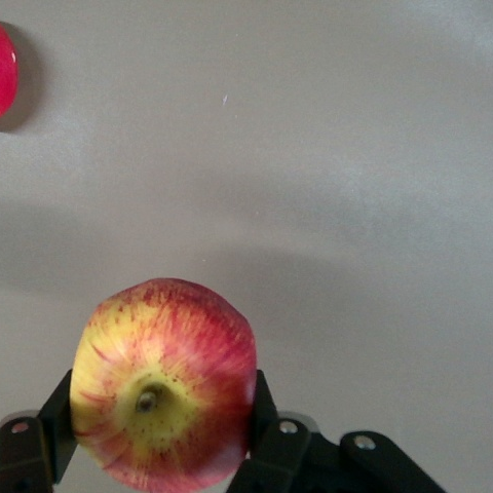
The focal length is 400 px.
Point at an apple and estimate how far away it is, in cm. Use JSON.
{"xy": [161, 390], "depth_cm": 12.4}
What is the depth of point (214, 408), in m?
0.123
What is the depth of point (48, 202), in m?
0.305
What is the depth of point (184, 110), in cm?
29.5
